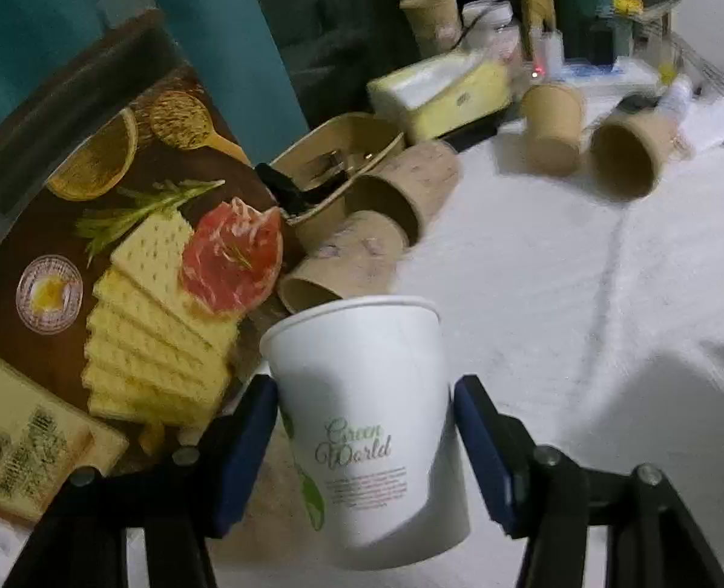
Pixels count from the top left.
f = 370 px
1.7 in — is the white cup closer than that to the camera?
no

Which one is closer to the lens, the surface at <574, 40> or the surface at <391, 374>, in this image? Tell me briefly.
The surface at <391, 374> is nearer the lens.

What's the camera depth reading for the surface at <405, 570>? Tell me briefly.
Close to 6.7 in.

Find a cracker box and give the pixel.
<83, 297>

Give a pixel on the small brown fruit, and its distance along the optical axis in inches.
There isn't a small brown fruit in this view.

